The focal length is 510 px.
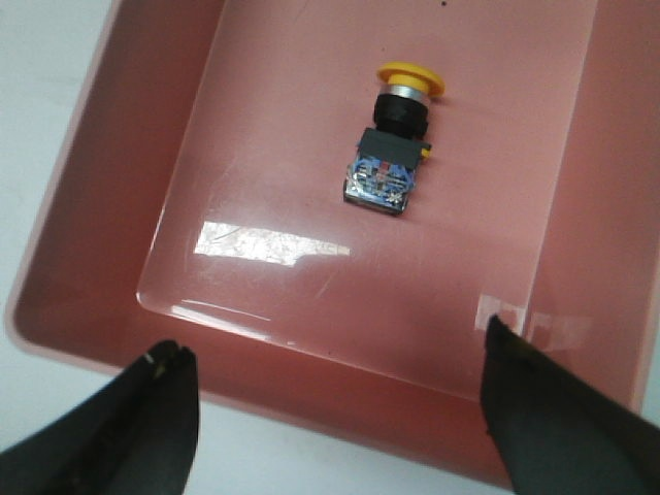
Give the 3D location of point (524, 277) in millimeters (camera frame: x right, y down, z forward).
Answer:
(116, 25, 299)

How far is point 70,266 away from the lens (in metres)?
0.223

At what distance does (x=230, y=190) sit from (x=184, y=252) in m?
0.045

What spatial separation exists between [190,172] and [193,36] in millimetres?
75

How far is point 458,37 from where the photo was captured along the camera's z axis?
310 mm

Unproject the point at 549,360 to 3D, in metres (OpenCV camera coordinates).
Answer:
(0.042, 0.024, 0.097)

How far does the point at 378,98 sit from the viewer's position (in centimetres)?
28.1

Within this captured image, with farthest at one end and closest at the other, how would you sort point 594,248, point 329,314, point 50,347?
1. point 329,314
2. point 594,248
3. point 50,347

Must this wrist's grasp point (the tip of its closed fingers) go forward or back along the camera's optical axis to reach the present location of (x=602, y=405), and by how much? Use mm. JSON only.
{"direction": "back", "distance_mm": 36}

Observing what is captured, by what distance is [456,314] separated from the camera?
0.295 metres

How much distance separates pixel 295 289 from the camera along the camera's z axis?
293 mm

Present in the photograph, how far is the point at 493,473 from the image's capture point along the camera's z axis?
19.3 centimetres

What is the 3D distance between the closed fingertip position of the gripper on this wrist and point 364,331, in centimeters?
17.8

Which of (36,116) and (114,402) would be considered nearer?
(114,402)

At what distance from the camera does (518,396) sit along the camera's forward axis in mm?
95

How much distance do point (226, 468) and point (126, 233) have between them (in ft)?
0.471

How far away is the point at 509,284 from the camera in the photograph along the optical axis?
11.74 inches

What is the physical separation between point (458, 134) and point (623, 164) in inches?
3.67

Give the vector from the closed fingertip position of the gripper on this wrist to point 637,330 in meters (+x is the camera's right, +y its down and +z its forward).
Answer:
(0.117, 0.005, 0.081)

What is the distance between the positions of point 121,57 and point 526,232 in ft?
0.766

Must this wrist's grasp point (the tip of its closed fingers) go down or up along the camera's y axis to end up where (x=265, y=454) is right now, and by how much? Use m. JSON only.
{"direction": "down", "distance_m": 0.092}

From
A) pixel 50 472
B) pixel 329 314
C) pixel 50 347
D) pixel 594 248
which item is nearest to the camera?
pixel 50 472

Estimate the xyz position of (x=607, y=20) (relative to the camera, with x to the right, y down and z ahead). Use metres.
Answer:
(0.161, -0.123, 0.293)

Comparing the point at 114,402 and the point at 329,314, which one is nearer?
the point at 114,402

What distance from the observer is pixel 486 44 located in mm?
310

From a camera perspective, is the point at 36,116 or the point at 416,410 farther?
the point at 36,116

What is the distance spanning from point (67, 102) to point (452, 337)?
26.7 cm
